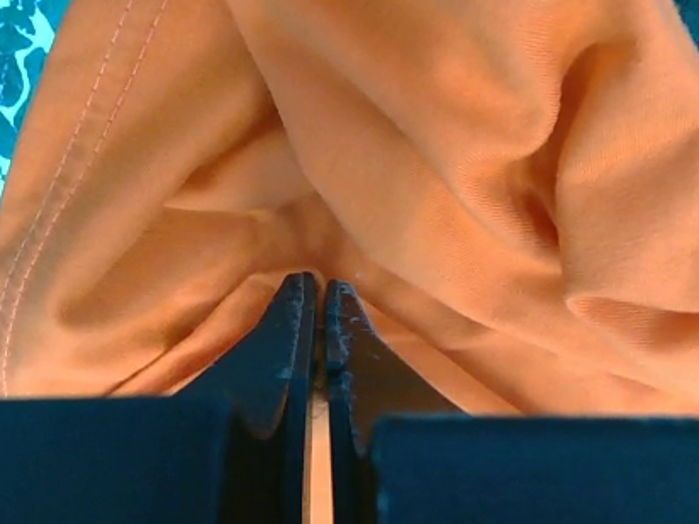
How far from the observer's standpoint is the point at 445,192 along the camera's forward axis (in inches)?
5.39

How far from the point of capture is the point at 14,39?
13.2 centimetres

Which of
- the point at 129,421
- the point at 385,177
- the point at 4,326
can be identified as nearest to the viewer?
the point at 129,421

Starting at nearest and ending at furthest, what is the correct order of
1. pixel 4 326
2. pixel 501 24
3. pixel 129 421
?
pixel 129 421 → pixel 501 24 → pixel 4 326

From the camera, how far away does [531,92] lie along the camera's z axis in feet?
0.383

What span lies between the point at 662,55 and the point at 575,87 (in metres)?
0.015

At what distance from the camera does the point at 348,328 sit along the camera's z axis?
0.116 metres

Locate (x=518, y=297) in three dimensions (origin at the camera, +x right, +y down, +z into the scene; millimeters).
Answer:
(38, 8, 151)

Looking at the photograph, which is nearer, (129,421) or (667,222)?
(129,421)

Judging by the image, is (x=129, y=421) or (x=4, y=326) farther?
(x=4, y=326)

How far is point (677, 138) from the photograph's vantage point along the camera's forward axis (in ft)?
0.389

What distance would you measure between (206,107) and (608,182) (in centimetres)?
8.1

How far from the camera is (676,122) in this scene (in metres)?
0.117

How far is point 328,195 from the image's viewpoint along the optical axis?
0.458 ft

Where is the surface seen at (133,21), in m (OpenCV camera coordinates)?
(-0.044, -0.049, 0.130)

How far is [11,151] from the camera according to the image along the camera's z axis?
0.144 meters

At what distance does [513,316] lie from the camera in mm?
153

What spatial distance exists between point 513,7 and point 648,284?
59 millimetres

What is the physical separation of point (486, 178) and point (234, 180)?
2.13 inches

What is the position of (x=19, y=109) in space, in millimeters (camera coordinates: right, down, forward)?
(-72, -33, 140)

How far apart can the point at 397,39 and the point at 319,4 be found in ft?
0.054

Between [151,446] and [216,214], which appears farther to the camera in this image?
[216,214]
